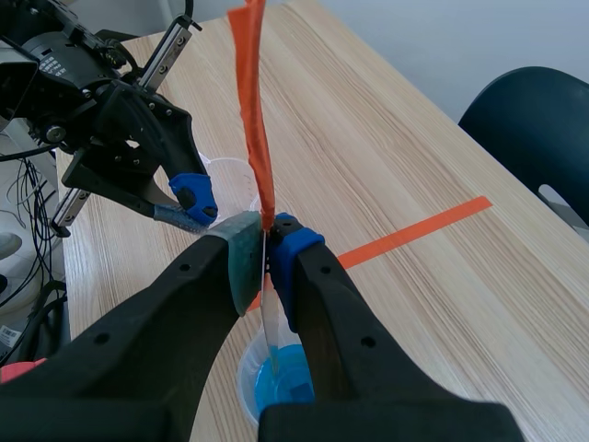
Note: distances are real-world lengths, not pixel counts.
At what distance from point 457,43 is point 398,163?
1.878ft

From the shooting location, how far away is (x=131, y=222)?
479 millimetres

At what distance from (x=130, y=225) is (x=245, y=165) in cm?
18.6

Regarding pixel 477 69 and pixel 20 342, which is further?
pixel 477 69

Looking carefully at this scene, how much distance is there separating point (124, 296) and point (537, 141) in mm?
613

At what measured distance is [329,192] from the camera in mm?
498

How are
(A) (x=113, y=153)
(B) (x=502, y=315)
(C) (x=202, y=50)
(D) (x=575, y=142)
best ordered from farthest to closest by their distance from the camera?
(C) (x=202, y=50) → (D) (x=575, y=142) → (B) (x=502, y=315) → (A) (x=113, y=153)

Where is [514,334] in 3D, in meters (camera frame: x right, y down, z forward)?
(0.227, 0.122, 0.377)

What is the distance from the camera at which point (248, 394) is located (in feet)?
0.947

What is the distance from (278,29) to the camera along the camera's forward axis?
0.752 metres

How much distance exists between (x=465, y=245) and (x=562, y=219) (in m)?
0.141

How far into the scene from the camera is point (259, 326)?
39.3cm

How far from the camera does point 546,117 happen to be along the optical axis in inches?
20.64

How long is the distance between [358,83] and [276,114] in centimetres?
16.2

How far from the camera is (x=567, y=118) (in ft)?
1.655

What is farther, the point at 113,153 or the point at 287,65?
the point at 287,65

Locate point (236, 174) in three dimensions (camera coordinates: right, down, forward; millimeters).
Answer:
(-77, -54, 437)

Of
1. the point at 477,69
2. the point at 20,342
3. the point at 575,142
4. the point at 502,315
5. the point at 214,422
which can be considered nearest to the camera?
the point at 214,422

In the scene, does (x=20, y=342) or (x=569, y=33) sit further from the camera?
(x=569, y=33)

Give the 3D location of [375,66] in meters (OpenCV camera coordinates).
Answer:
(0.139, -0.281, 0.661)

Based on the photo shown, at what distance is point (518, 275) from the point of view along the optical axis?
0.415 m

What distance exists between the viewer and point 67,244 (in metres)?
0.463

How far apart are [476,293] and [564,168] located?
0.262 metres
